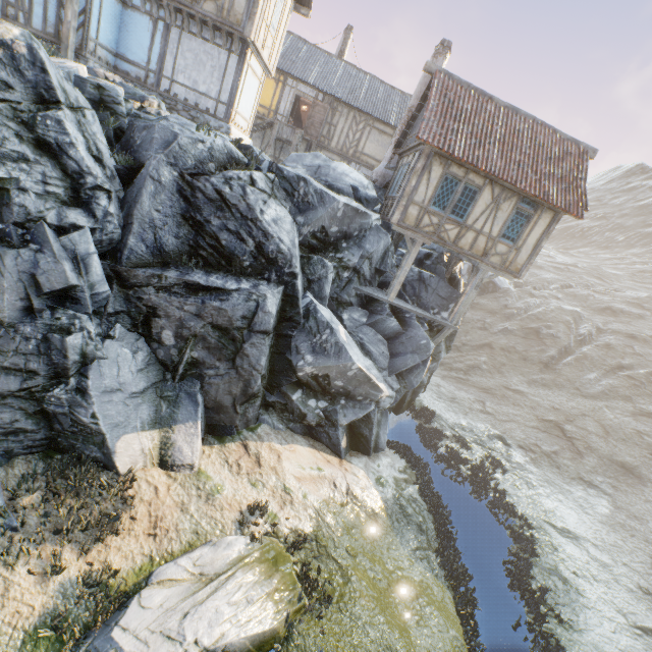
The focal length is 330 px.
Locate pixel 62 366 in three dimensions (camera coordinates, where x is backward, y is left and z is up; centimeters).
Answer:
(-668, 539, -82)

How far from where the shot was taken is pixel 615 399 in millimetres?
25812

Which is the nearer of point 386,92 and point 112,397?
point 112,397

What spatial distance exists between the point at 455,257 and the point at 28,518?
18184 millimetres

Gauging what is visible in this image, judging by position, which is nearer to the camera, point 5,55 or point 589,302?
point 5,55

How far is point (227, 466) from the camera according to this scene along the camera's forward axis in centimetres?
916

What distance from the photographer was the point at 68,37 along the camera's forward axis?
36.9 ft

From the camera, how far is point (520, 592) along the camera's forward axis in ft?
37.4

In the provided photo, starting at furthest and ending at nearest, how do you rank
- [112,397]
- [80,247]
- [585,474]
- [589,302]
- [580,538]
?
[589,302] → [585,474] → [580,538] → [112,397] → [80,247]

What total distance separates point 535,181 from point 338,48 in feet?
72.1

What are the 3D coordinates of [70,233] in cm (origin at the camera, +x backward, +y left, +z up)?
(-663, 519, 187)

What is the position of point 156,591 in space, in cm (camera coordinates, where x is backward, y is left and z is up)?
(-608, 316, -495)

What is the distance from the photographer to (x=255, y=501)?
8461 millimetres

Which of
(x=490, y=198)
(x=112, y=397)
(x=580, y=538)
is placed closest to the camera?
(x=112, y=397)

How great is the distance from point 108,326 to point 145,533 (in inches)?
183

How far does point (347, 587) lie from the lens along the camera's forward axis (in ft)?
26.7

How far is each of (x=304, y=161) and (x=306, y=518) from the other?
13.4 metres

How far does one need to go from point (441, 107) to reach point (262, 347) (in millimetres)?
11611

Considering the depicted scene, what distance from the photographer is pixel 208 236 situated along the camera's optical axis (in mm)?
9234

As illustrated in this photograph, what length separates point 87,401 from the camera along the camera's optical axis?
6.97 m

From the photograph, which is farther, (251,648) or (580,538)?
(580,538)

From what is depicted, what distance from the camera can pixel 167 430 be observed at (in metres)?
8.36

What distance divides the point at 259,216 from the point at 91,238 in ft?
14.0
